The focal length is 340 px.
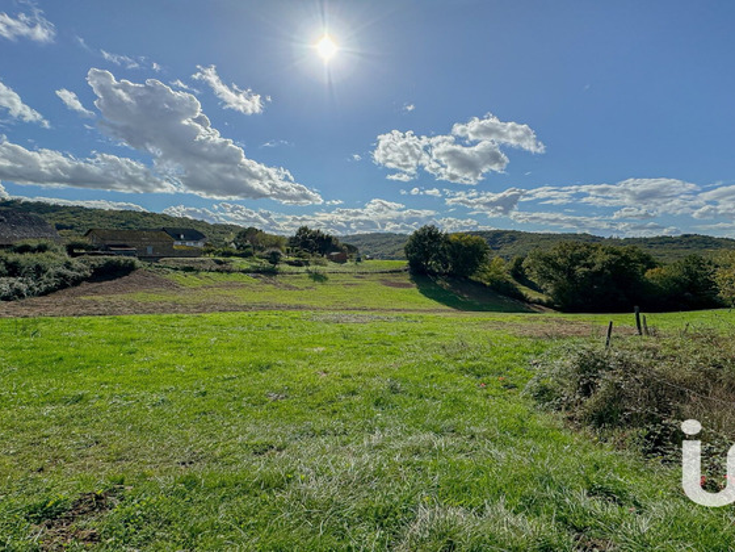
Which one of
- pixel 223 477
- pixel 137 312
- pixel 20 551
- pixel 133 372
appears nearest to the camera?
pixel 20 551

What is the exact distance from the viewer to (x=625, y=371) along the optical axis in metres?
7.49

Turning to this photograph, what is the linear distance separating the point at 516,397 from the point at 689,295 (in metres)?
60.2

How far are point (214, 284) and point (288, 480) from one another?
42.5 metres

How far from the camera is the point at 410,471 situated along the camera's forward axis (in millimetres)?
4708

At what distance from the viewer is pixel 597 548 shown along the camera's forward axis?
11.4 feet

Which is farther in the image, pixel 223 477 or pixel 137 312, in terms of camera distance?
pixel 137 312

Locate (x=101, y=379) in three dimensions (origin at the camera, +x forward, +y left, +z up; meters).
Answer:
(8.44, 6.60, -2.57)

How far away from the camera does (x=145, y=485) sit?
14.0ft

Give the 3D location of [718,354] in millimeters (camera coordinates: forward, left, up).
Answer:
(8692, -8704, -1955)

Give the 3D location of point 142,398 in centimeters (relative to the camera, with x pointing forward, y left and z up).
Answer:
(738, 488, -267)

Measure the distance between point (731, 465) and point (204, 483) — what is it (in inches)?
275

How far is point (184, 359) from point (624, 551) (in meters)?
10.8

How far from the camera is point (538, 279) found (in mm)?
56326

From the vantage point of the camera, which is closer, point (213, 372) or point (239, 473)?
point (239, 473)

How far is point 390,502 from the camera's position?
13.1 feet

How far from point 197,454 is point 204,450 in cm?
13

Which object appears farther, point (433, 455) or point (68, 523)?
point (433, 455)

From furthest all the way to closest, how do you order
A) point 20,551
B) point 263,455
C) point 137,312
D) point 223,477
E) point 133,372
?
point 137,312 → point 133,372 → point 263,455 → point 223,477 → point 20,551

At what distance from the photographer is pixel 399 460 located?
4971 mm

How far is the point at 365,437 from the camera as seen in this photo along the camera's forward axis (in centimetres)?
585

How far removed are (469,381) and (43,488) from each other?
8497mm

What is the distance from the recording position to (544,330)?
19.3 meters
